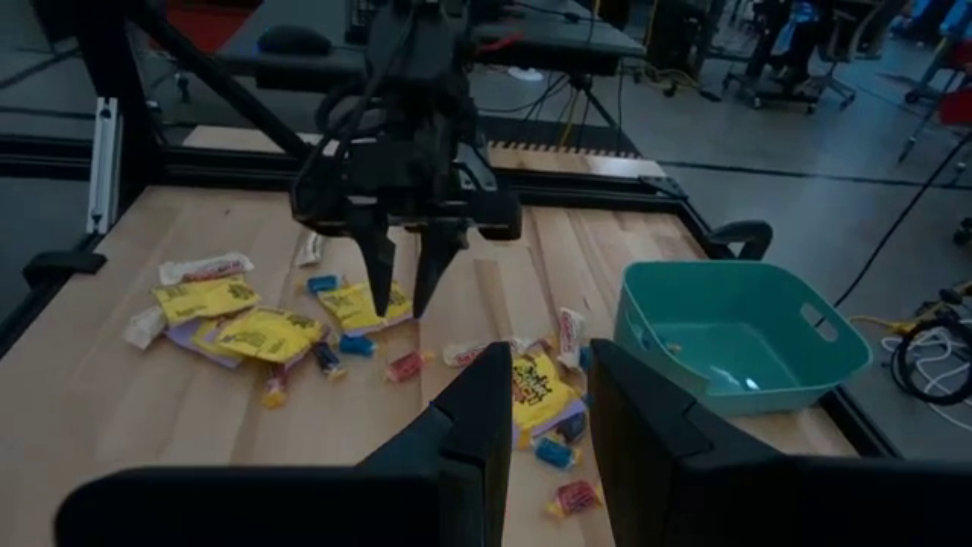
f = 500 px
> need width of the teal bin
Maybe 21.8 centimetres.
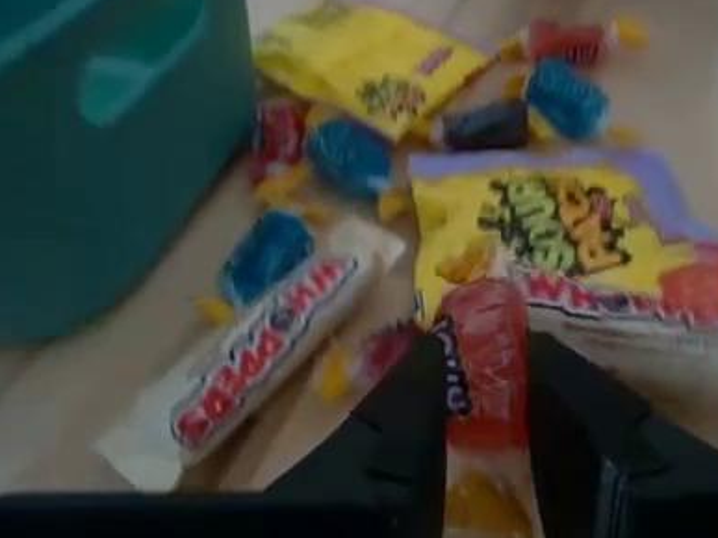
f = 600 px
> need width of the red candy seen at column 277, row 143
Maybe 1.7 centimetres.
